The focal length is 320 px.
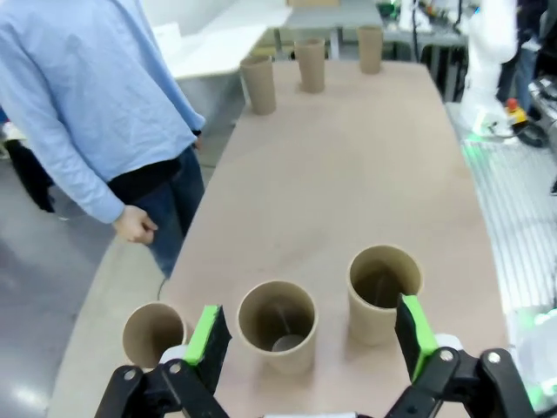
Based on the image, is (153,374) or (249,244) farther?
(249,244)

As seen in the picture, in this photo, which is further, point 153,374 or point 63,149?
point 63,149

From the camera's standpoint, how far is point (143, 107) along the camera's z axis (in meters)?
0.649

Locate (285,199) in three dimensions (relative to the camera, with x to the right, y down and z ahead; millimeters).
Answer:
(10, -31, 644)

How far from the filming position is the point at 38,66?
1.449ft

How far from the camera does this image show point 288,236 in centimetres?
58.3

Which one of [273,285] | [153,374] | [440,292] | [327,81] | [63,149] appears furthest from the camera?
[327,81]

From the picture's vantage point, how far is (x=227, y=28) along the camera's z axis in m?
1.865

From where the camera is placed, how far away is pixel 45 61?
1.443 ft

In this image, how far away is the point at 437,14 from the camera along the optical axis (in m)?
1.932

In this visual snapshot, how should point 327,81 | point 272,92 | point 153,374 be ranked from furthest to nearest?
1. point 327,81
2. point 272,92
3. point 153,374

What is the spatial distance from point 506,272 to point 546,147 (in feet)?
2.052

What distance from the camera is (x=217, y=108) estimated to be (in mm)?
2693

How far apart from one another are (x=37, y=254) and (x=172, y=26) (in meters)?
1.860

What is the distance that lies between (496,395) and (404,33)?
2.118 metres

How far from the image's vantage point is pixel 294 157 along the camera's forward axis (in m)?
0.728

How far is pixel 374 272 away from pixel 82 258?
6.557 ft

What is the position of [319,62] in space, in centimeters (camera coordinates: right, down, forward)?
(11.5, -44.2, 84.0)

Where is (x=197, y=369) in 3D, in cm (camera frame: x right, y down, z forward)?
(-2.8, 5.1, 9.4)

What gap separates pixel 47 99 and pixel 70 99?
55 millimetres

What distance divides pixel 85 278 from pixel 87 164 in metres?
1.367

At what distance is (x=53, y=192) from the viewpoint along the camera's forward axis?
7.646 ft

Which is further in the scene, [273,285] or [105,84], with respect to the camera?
[105,84]
